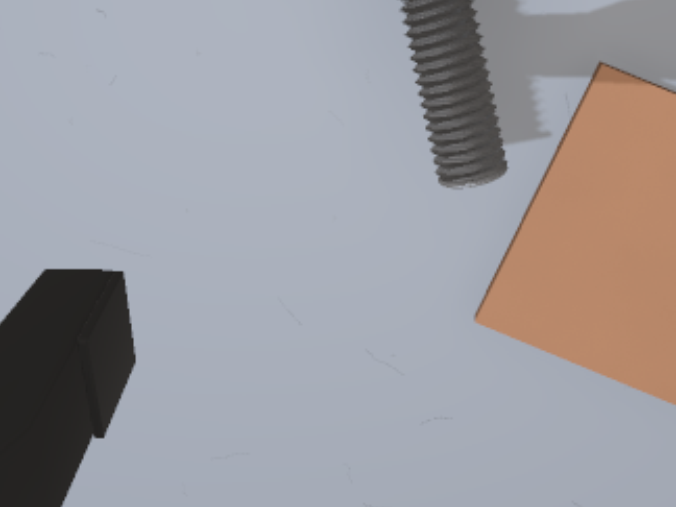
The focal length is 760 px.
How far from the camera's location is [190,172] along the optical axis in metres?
0.250

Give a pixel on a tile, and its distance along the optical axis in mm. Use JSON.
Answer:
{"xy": [670, 236], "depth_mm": 222}

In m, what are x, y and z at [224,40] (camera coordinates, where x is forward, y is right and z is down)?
(0.229, -0.035, -0.065)

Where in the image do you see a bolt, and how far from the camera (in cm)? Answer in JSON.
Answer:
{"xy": [441, 13], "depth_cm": 18.2}

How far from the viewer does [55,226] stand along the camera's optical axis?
26.8cm

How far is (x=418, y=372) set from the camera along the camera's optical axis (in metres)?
0.264

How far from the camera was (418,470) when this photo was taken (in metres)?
0.281

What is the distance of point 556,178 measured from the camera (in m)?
0.221

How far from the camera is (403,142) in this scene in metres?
0.231

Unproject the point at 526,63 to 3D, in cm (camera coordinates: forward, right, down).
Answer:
(21.4, 5.5, -5.5)

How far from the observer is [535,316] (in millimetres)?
241

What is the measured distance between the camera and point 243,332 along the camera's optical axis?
271 millimetres

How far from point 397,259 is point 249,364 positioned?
6.8 centimetres
